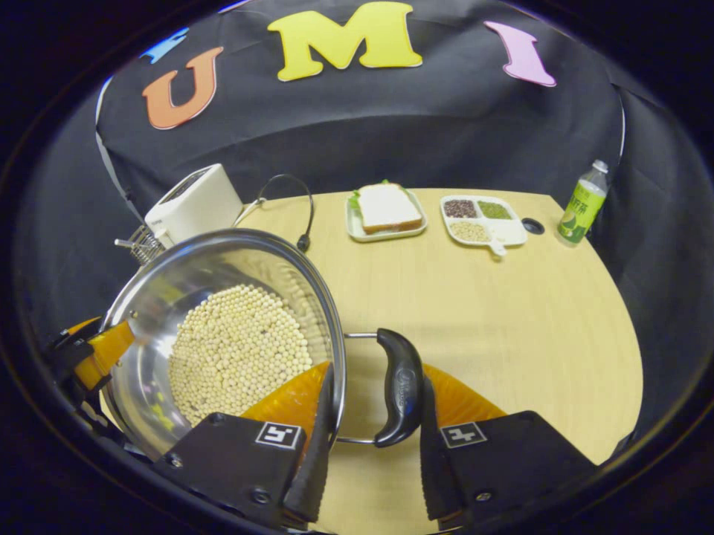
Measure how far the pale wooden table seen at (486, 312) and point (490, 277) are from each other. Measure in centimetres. approx. 7 cm
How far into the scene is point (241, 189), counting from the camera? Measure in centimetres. approx. 63 cm
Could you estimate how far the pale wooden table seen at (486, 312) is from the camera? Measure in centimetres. approx. 30 cm
